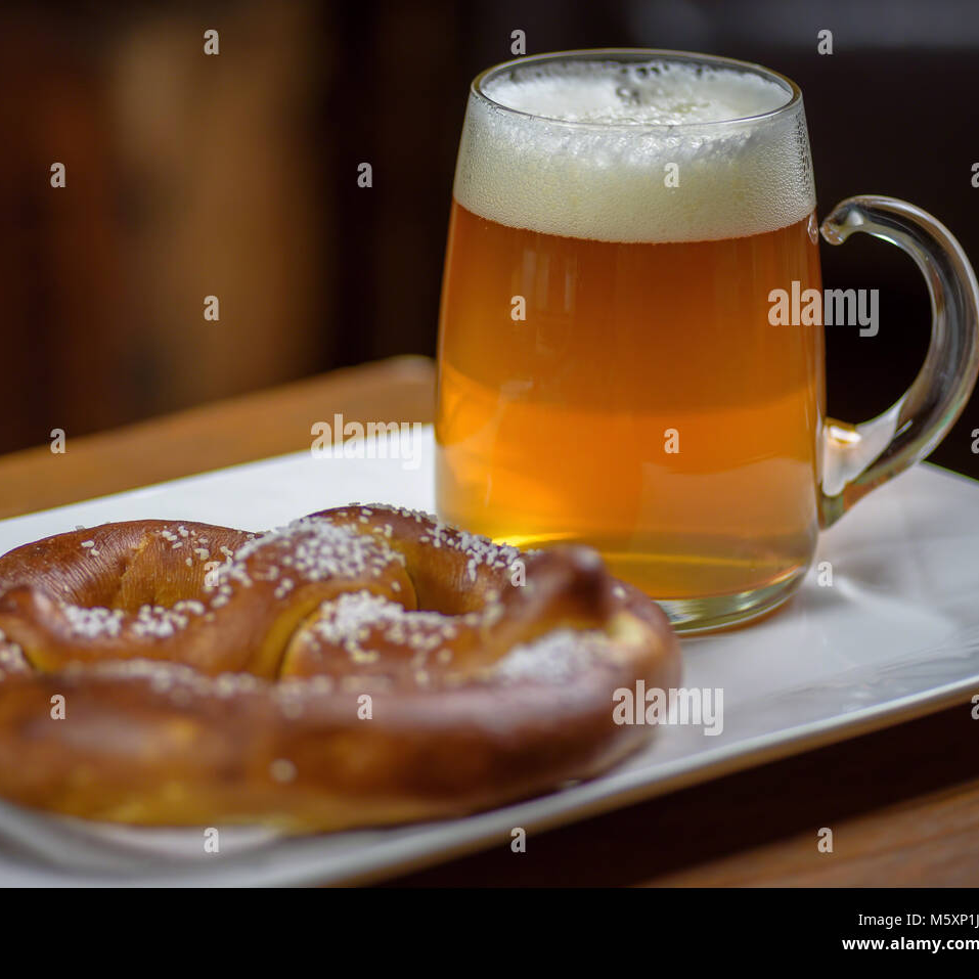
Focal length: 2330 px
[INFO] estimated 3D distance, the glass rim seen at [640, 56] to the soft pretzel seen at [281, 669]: 18.4 cm
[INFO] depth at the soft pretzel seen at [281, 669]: 44.9 cm
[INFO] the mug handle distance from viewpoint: 53.3 cm
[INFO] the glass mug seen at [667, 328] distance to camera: 49.0 cm
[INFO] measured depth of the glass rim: 54.3 cm
